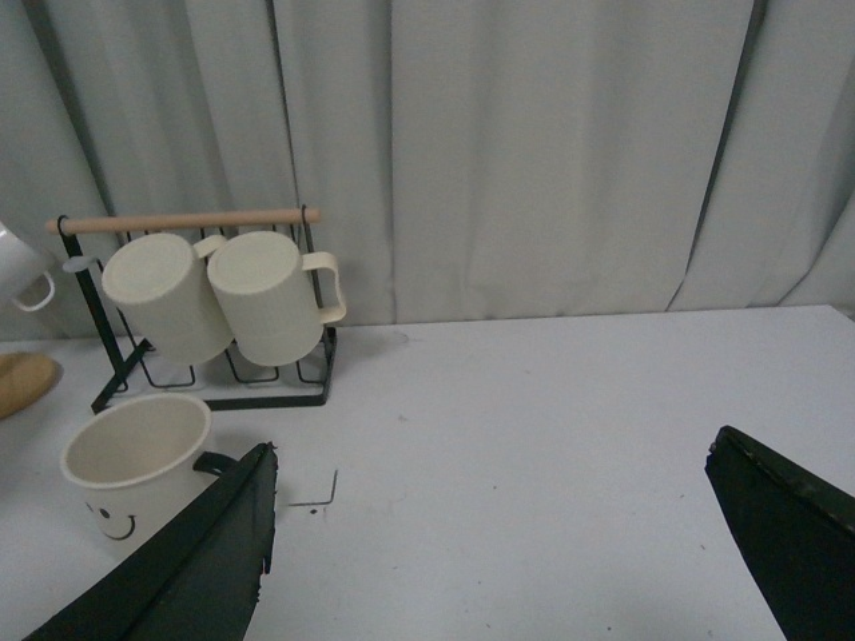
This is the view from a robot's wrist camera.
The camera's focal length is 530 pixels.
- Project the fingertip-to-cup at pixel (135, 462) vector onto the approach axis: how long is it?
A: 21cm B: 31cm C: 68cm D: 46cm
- A
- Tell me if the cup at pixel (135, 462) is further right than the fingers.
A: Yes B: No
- B
